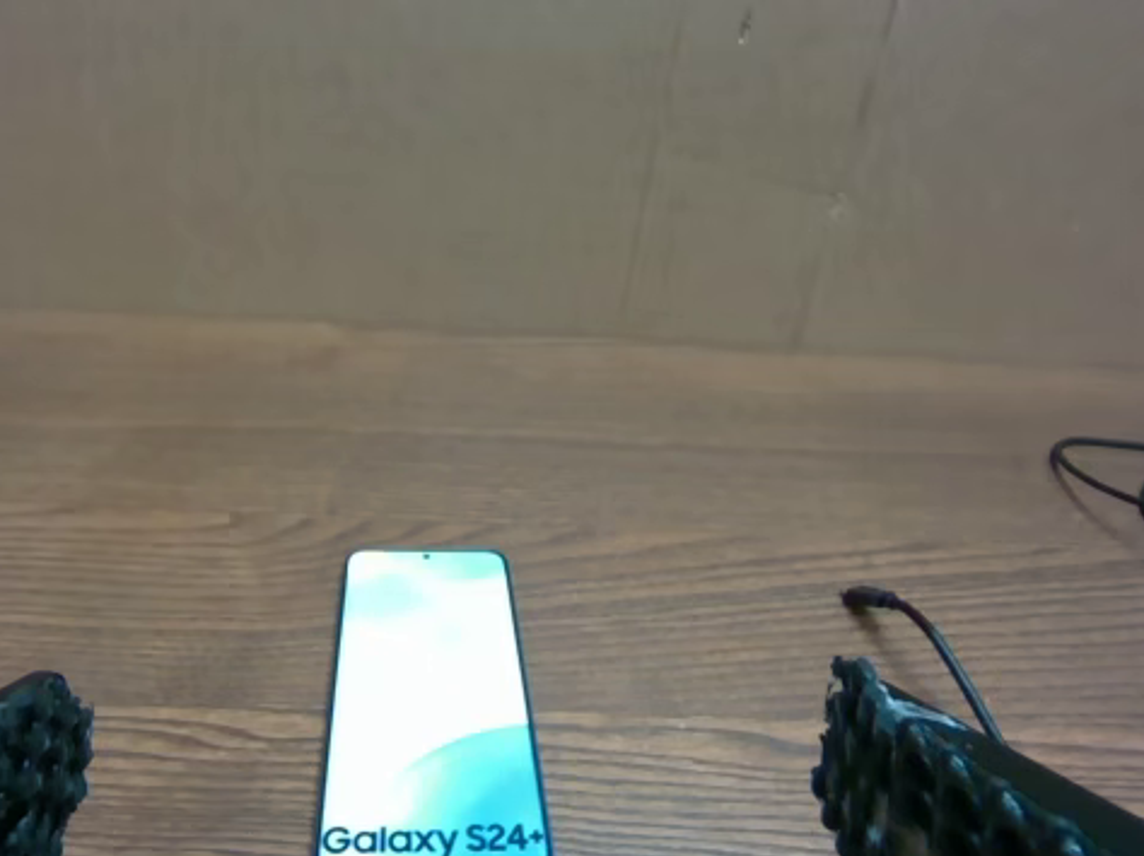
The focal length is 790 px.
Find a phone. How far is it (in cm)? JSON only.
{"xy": [430, 780], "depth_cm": 26.6}
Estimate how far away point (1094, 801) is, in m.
0.064
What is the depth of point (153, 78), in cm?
53.5
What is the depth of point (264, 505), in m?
0.408
